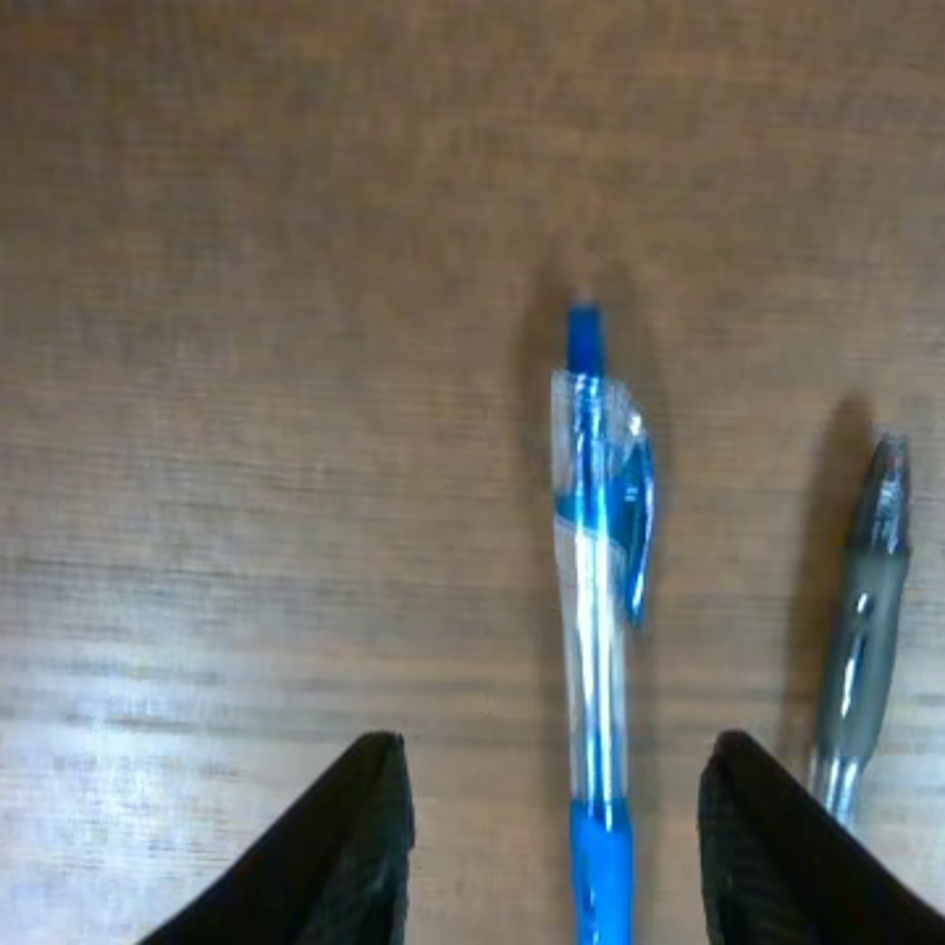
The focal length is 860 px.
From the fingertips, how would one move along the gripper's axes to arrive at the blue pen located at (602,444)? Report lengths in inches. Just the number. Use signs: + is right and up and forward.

0.2, 0.7, 2.0

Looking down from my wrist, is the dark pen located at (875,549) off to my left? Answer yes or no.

No

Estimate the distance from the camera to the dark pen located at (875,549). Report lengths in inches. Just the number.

5.5

